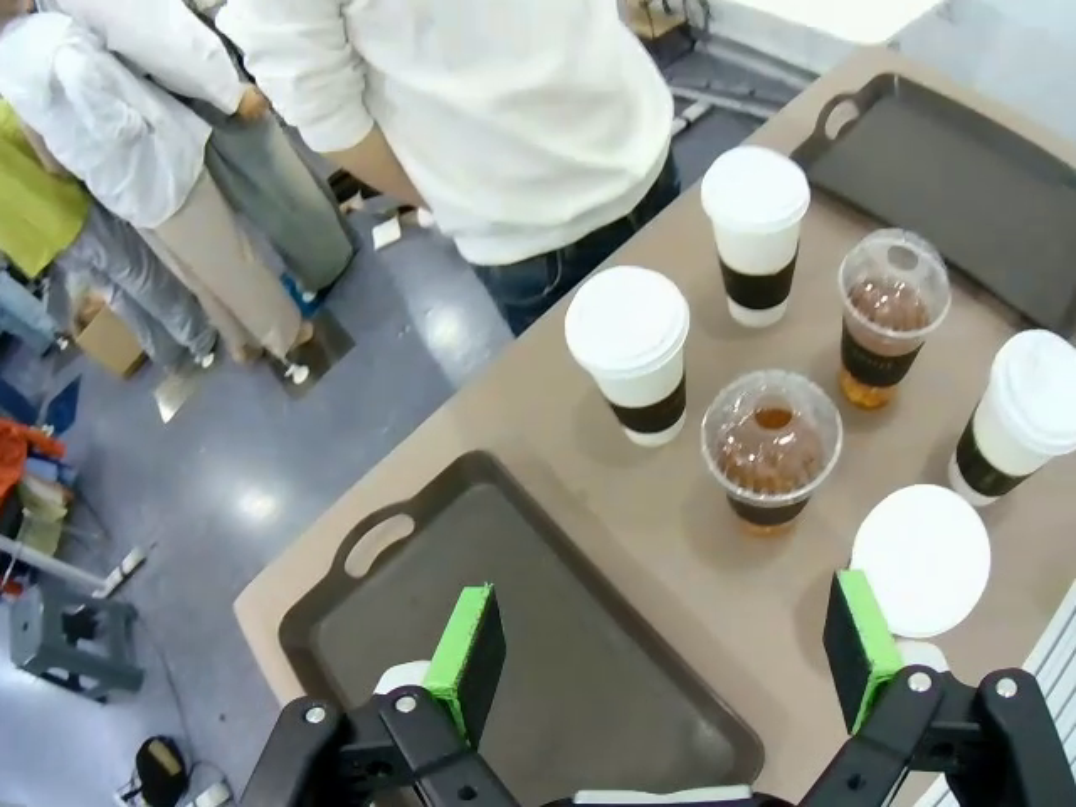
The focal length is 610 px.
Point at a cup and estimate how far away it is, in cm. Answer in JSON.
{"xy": [629, 318], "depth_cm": 42.9}
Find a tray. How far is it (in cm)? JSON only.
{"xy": [599, 706], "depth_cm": 46.4}
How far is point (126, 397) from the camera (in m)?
2.34
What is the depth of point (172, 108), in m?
1.26
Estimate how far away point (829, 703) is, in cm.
40.8
